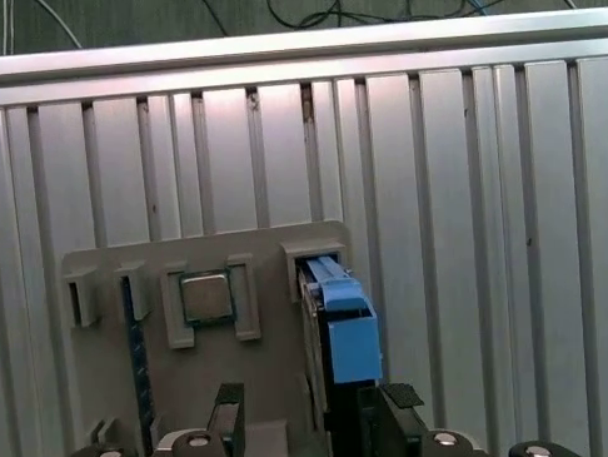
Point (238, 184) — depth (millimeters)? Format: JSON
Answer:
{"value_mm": 362}
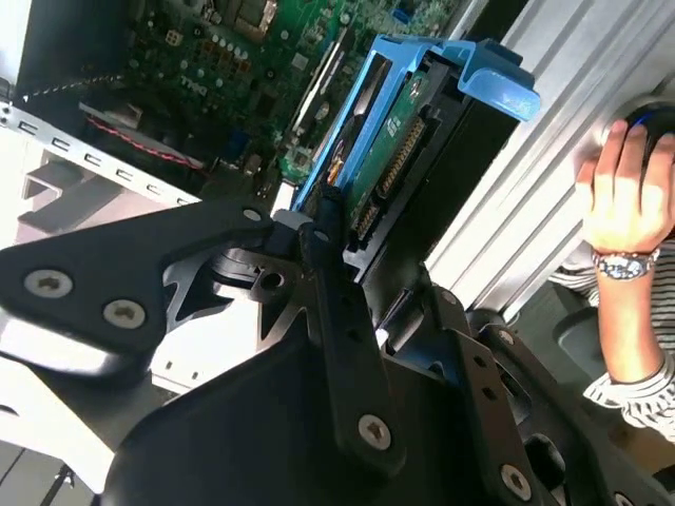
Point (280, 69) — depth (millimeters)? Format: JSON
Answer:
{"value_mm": 399}
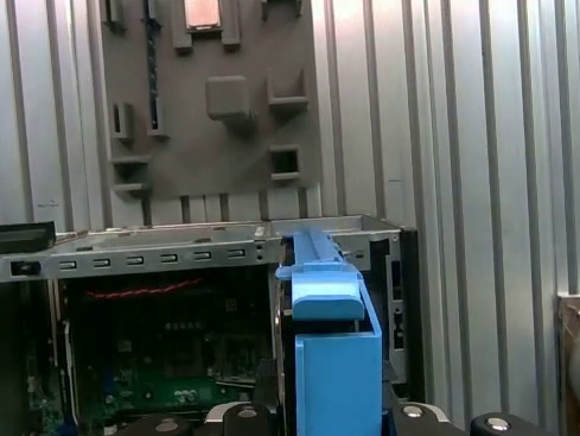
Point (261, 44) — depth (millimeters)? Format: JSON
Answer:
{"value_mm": 462}
